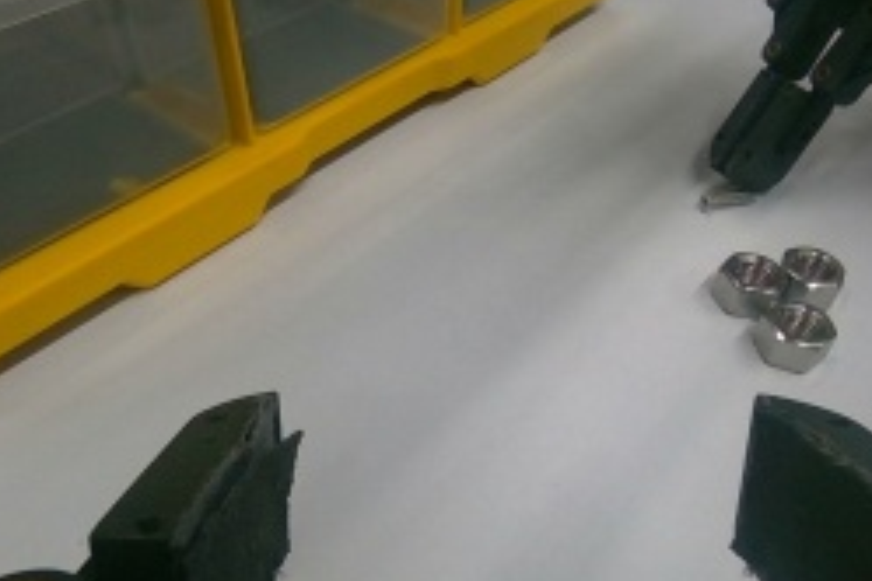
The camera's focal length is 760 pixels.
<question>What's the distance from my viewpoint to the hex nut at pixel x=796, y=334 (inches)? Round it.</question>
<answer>10 in</answer>
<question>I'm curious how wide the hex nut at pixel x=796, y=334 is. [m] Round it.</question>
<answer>0.02 m</answer>
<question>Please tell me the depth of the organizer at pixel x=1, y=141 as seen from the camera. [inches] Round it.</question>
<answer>8 in</answer>
